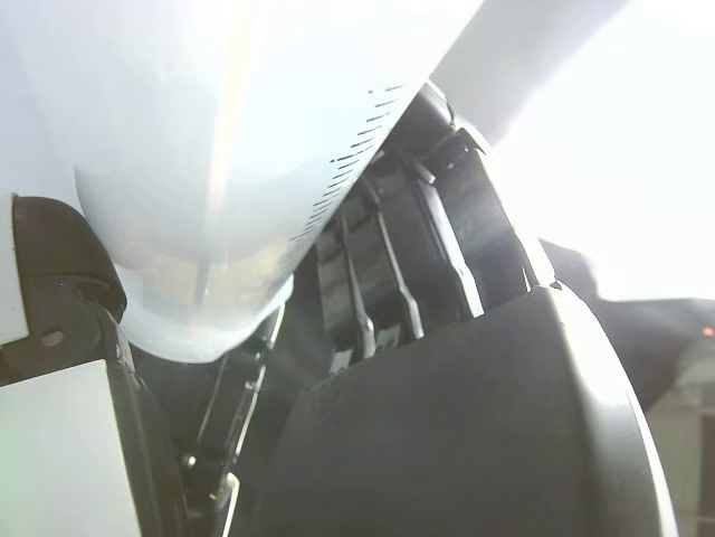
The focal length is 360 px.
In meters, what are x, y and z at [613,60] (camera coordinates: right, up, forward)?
(0.242, 0.224, 0.368)

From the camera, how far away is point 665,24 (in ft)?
1.079

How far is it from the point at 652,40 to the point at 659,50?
0.047ft

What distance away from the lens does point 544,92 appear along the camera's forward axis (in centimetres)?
41.3

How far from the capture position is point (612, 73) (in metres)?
0.379

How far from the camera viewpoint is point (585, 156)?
467 millimetres

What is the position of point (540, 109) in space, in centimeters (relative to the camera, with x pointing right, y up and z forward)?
(19.2, 20.1, 43.0)

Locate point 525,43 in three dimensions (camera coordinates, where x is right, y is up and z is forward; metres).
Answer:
(0.154, 0.247, 0.377)

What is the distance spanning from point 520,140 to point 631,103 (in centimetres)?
12.3

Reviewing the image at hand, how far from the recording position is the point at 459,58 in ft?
1.335

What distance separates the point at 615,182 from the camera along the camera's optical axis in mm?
487

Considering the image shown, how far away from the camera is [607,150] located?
45.4 centimetres

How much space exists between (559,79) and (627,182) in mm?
182

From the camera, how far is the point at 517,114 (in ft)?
1.448

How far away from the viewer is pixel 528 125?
1.476 ft
